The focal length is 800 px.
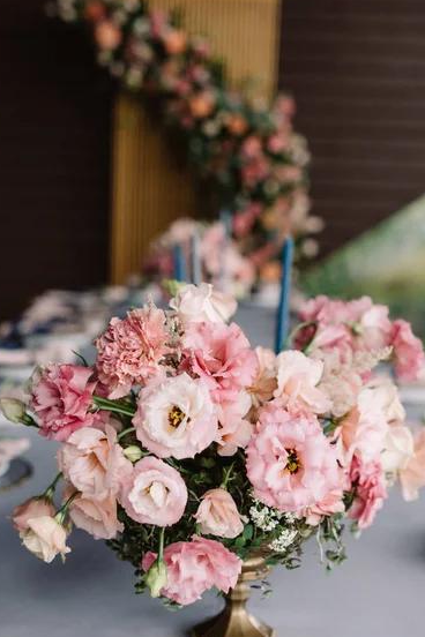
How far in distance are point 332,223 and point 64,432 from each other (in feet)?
16.4

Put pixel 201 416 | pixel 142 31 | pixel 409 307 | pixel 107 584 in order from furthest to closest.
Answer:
pixel 409 307 > pixel 142 31 > pixel 107 584 > pixel 201 416

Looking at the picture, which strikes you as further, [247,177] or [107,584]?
[247,177]

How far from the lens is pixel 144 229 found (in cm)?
541

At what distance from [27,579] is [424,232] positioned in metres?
5.17

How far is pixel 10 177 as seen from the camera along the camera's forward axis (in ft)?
18.5

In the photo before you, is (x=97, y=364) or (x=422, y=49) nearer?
(x=97, y=364)

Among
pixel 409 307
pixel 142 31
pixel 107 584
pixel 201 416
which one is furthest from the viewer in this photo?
pixel 409 307

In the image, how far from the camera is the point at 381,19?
17.8ft

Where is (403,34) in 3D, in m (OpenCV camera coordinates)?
(1.30, -1.94, 5.44)

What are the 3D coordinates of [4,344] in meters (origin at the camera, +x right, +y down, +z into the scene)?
(-0.68, 0.08, 2.61)

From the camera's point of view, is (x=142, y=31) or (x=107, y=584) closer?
(x=107, y=584)

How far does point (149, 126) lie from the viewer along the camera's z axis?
17.5 ft

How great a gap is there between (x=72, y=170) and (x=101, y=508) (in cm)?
504

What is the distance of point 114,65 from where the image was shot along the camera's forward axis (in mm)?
5090

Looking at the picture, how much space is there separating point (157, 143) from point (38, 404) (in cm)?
475

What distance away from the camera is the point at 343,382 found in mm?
834

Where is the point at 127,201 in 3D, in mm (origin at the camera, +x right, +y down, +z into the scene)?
(-572, -790, 5377)

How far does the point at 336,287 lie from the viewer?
5760 mm

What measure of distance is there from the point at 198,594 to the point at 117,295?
3.42 m

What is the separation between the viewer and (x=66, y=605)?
0.96 m

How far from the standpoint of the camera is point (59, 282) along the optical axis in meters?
5.73

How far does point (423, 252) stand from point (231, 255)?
2.77 meters
